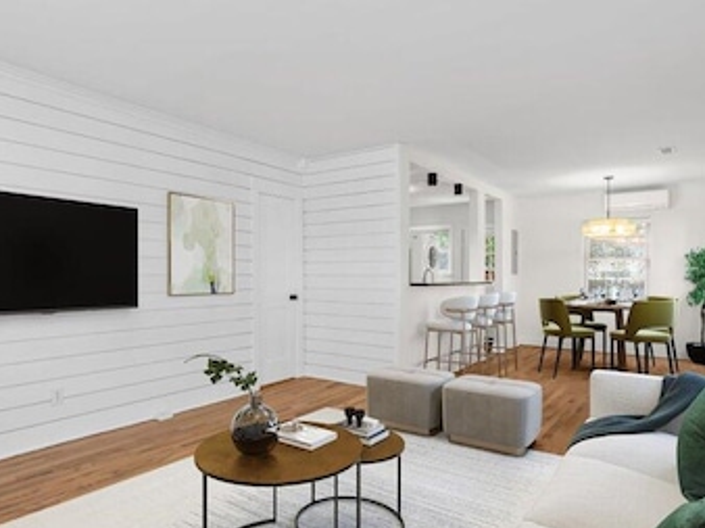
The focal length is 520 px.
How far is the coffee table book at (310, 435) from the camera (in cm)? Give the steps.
Endpoints: (279, 428), (334, 440)
Physical size: about 25.6 cm
Size in the image = sqrt((334 - 279)^2 + (440 - 428)^2) = 56 px
Depth = focal length * physical size / size in the image = 520 * 25.6 / 56 = 237.7 cm
